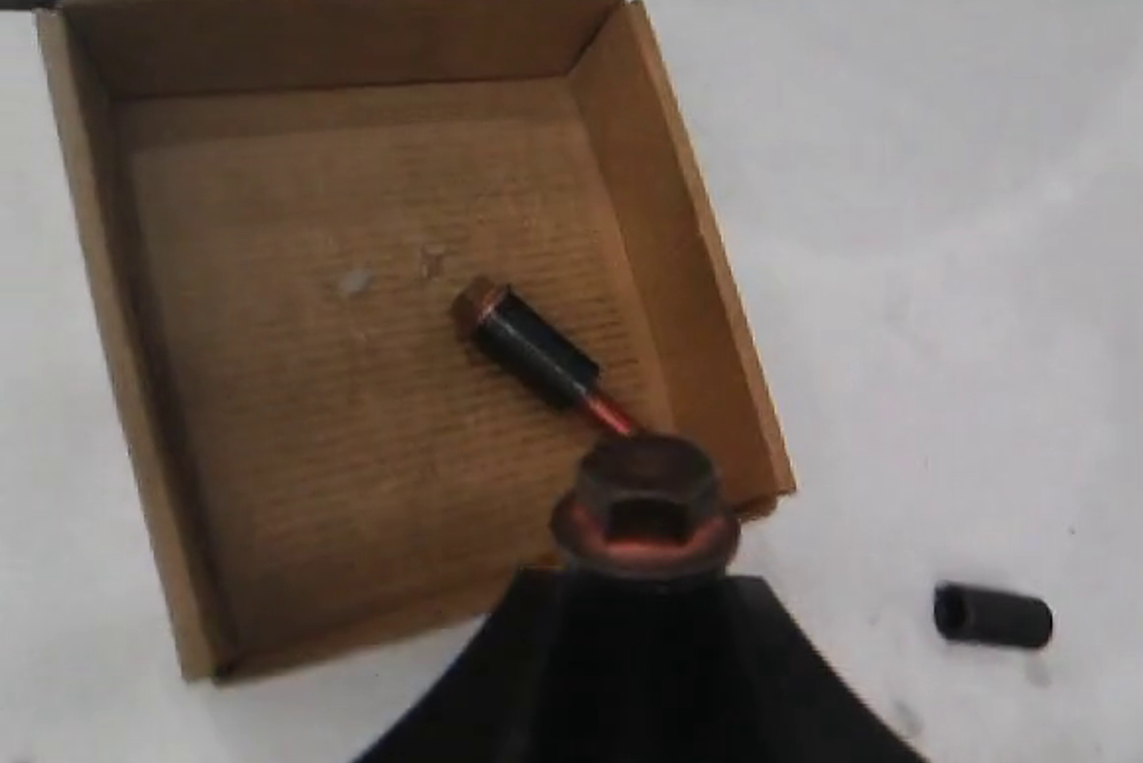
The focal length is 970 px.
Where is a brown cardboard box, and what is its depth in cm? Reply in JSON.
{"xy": [304, 156], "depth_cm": 27.7}
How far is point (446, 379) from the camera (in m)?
0.276
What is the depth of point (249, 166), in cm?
27.0
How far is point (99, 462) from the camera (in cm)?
23.9
